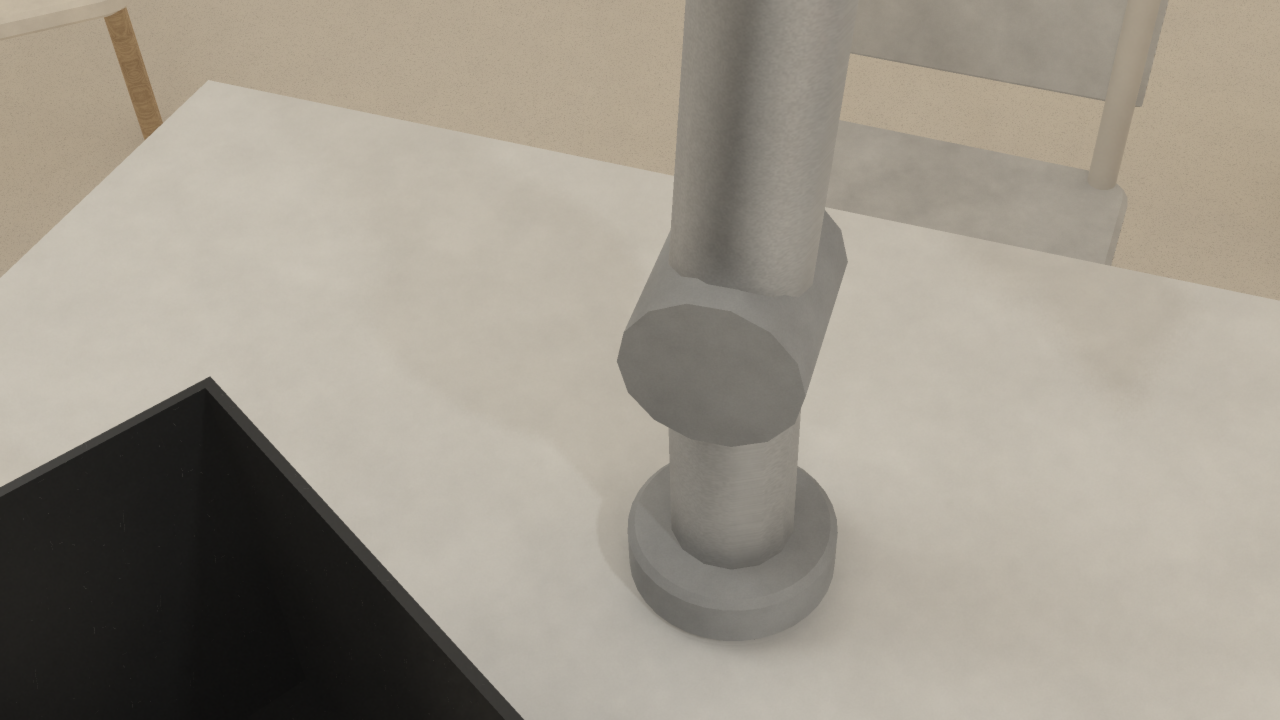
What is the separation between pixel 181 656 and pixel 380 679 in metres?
0.129

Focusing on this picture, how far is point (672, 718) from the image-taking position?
0.739 metres

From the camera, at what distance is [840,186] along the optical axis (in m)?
1.455

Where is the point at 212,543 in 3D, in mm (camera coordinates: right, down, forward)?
(-194, 83, 657)

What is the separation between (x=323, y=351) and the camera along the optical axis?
944 mm

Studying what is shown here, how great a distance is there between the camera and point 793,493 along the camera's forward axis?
2.467 feet

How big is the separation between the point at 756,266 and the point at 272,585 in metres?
0.285

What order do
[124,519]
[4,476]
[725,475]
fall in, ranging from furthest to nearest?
[4,476]
[725,475]
[124,519]

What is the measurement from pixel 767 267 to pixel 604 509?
0.877ft

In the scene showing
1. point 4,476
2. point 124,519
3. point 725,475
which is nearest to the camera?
point 124,519

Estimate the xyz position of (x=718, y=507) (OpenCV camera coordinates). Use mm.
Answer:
(40, 75, 730)

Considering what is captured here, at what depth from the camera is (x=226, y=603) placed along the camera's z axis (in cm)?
68.4

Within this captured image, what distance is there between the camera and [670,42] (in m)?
2.510

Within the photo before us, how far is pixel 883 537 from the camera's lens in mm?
818

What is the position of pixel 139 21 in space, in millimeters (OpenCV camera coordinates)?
(-908, -614, 2620)

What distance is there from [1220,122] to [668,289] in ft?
6.289

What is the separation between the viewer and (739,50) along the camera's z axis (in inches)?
21.32

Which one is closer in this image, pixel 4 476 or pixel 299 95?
pixel 4 476

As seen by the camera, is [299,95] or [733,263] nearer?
[733,263]

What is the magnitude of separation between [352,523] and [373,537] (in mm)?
17

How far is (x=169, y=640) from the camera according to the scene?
0.672m

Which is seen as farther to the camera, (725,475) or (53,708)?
(725,475)

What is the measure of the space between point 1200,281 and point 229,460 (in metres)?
1.694
